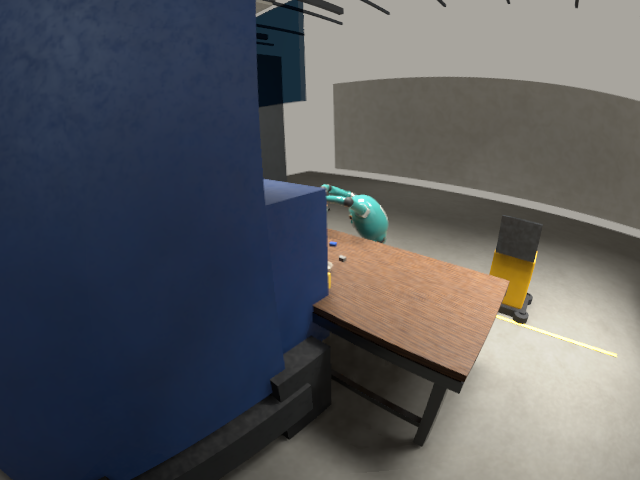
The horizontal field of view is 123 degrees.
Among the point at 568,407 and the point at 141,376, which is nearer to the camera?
the point at 141,376

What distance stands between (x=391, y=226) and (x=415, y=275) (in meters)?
3.55

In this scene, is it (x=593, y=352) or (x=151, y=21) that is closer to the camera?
(x=151, y=21)

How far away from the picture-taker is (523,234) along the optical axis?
2477 millimetres

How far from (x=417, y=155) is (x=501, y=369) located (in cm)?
876.1

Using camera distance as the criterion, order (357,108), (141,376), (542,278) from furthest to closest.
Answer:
(357,108), (542,278), (141,376)

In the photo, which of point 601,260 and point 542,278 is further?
point 601,260

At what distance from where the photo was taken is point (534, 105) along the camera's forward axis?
6430 mm

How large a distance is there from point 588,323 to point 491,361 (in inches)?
63.46

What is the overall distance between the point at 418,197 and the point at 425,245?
3274 mm

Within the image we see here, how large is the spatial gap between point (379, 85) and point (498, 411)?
1058.9cm

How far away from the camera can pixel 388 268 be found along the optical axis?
7.311ft

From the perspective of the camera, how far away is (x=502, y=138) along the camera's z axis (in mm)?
7477

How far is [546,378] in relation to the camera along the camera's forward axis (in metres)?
1.90

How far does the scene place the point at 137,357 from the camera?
0.93 m

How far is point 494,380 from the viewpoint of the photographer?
2.03m

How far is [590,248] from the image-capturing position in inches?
165.08

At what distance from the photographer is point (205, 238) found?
106.4 centimetres

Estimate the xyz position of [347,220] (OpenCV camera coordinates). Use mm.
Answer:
(551, -391, 5952)

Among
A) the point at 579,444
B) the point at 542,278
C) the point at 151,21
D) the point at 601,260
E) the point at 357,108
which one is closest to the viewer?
the point at 151,21

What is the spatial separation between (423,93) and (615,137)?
6357 millimetres

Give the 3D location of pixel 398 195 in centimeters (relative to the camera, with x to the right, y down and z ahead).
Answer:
(211.8, -120.1, 779.9)

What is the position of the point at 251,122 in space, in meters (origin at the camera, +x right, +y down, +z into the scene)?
(-0.268, -0.459, 1.084)
